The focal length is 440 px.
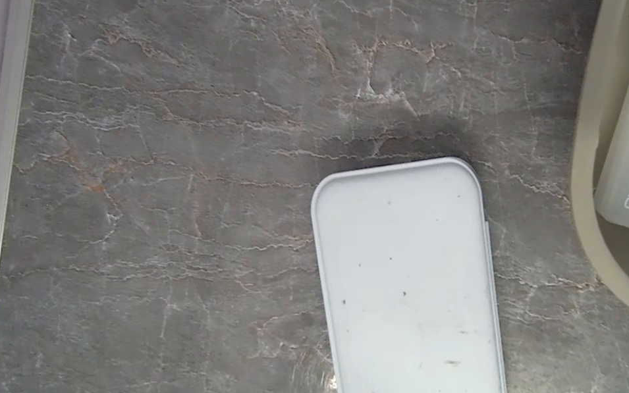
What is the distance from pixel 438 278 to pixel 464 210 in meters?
0.035

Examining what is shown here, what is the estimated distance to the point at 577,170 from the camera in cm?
16.0

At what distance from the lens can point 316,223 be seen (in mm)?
240

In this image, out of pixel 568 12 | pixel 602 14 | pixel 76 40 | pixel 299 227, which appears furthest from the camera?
pixel 76 40

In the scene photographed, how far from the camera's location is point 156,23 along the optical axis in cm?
29.6

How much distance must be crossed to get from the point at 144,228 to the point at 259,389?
11.8cm

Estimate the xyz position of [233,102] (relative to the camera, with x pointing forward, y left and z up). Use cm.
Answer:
(28.3, 4.3, 5.1)

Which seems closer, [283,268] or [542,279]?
[542,279]

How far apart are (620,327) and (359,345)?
0.479 ft

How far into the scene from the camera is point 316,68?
264mm

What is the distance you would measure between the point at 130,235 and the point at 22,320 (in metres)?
0.099

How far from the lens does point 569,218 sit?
0.218m

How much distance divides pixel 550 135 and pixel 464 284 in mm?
90

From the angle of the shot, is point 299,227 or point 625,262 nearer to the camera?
point 625,262

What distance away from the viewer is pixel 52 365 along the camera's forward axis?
345 mm

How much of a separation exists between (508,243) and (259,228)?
5.83 inches

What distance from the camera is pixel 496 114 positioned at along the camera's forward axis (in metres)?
0.229

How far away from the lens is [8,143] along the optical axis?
34.2 centimetres

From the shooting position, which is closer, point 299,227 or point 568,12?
point 568,12

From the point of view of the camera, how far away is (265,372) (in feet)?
0.955

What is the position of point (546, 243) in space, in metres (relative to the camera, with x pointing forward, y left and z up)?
(0.224, -0.129, -0.024)

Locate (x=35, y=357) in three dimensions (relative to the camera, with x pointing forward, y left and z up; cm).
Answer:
(34.9, 17.6, -10.2)

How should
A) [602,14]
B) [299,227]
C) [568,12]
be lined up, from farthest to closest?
1. [299,227]
2. [568,12]
3. [602,14]
